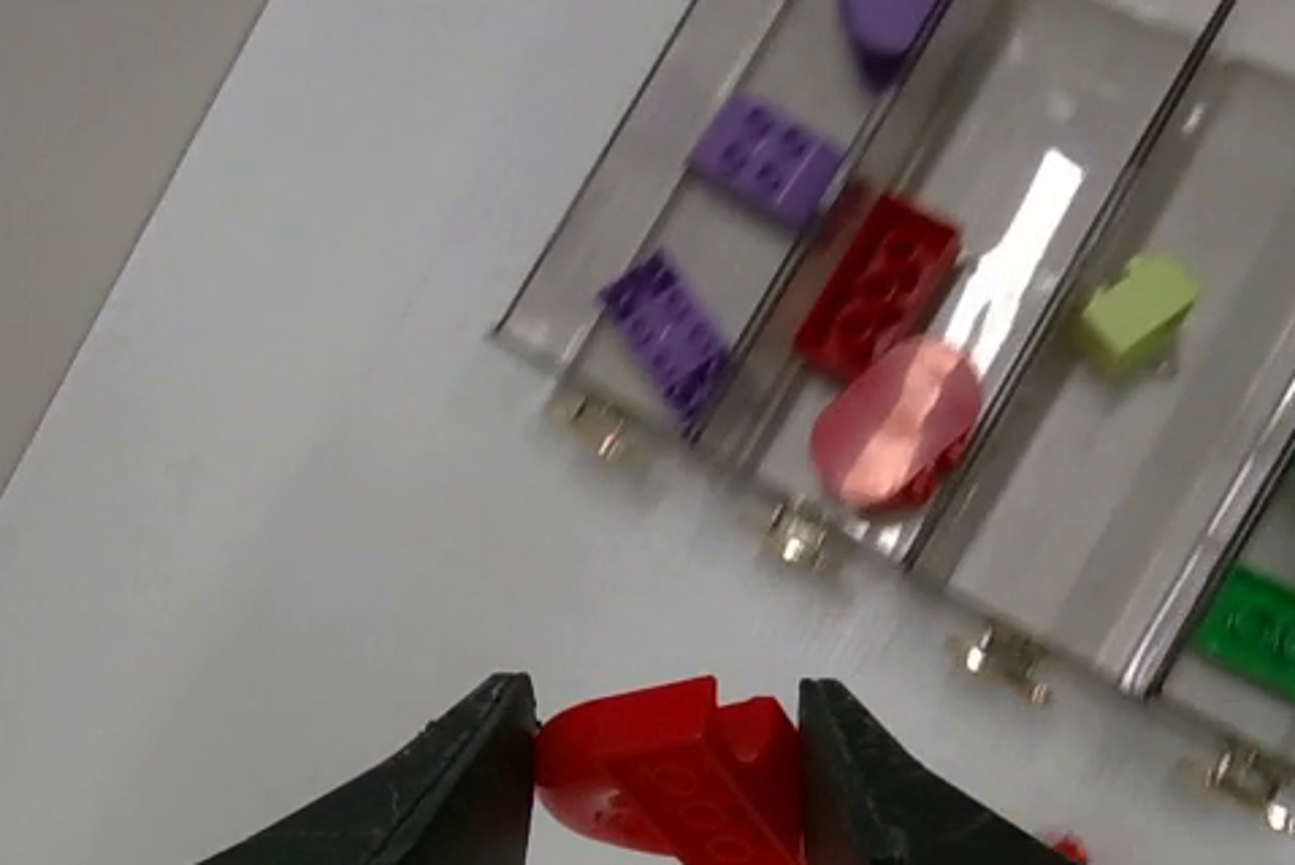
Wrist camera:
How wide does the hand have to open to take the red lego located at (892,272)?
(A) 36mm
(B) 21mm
A
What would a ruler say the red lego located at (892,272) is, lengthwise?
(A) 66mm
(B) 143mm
A
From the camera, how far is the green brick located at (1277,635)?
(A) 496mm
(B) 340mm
B
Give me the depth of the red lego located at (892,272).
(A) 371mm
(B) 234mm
A
